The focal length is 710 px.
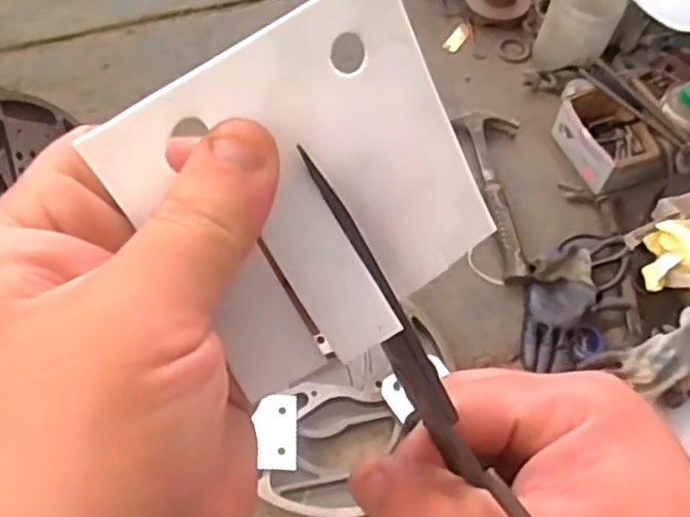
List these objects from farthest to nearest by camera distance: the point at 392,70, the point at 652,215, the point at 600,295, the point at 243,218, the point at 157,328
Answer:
the point at 652,215 > the point at 600,295 > the point at 392,70 > the point at 243,218 > the point at 157,328

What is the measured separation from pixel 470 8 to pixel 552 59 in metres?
0.21

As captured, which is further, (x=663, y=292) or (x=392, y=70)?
(x=663, y=292)

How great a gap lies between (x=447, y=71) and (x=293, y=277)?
1253 mm

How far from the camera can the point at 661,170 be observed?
3.814ft

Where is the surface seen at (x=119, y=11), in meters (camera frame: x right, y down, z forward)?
(-0.417, -0.457, 1.285)

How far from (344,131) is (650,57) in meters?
1.37

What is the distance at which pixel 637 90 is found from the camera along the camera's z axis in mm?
1242

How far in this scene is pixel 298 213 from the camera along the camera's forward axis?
0.19 metres

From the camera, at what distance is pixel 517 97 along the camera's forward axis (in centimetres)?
128.2

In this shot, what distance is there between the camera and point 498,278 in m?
1.07

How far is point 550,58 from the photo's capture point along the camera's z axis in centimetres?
133.6

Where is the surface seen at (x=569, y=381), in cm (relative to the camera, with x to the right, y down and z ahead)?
(7.4, 4.1, 24.2)

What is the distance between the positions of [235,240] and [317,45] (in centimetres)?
5.6

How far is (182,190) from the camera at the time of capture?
17.1 cm

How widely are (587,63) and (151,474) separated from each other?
51.89 inches

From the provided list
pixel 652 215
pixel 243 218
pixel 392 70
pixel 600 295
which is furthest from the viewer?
pixel 652 215

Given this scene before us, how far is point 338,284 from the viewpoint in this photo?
197 mm

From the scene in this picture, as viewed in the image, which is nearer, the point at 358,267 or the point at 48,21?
the point at 358,267

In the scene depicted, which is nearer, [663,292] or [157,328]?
[157,328]

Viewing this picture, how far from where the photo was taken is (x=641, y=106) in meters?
1.21

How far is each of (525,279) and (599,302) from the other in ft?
0.35

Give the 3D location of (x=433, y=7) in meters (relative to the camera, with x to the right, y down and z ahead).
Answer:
(0.183, -0.526, 1.496)
